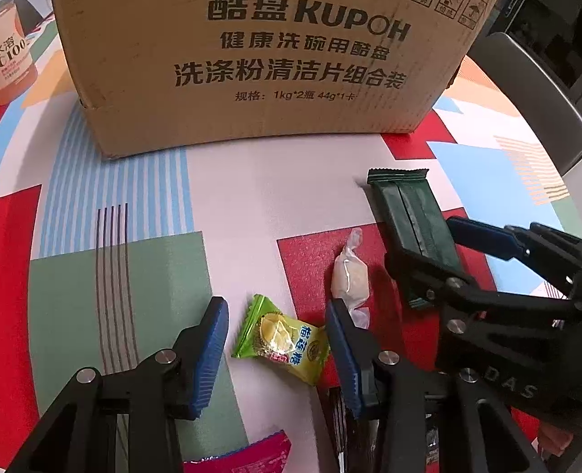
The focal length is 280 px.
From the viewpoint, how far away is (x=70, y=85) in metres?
0.168

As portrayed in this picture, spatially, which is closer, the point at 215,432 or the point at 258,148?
the point at 215,432

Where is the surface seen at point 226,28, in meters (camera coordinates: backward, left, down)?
(-0.091, 0.026, -0.088)

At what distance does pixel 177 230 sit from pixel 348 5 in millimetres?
139

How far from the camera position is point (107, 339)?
0.103 metres

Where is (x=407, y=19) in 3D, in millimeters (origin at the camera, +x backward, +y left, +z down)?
(-101, -62, -110)

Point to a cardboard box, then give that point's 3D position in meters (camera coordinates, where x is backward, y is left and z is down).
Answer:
(262,40), at (-0.102, 0.012, -0.088)

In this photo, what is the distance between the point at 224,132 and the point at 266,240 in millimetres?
69

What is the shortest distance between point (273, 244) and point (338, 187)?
0.186 feet

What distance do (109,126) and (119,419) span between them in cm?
14.6

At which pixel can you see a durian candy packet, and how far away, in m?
(280,344), 0.109 m

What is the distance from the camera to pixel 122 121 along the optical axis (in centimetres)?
11.7

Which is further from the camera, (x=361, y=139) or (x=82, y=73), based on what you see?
(x=361, y=139)

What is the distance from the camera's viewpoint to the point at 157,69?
0.098 metres

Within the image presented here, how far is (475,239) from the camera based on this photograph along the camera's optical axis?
147mm

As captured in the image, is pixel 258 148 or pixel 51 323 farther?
pixel 258 148

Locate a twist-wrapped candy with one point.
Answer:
(350, 276)

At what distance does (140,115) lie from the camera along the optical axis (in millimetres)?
118

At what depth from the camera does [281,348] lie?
10.9cm

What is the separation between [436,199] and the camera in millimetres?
168
